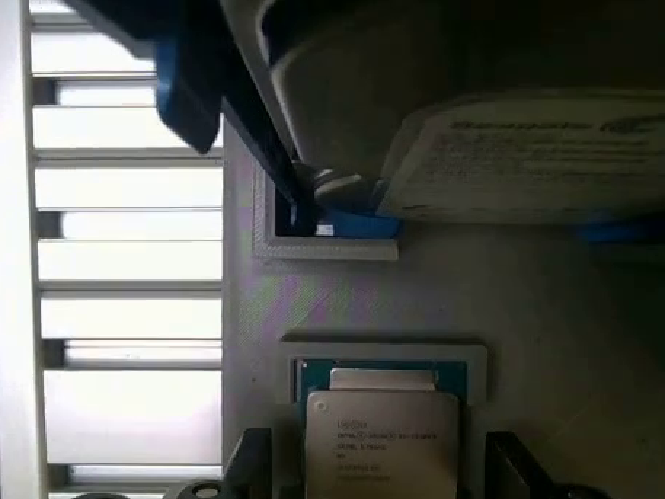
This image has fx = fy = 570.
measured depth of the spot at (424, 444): 154 millimetres
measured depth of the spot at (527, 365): 165 millimetres
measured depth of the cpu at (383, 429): 155 millimetres
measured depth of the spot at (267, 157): 77 millimetres
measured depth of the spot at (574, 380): 165 millimetres
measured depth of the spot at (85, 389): 177 millimetres
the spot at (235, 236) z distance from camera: 167 millimetres
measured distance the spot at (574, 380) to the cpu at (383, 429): 59 millimetres
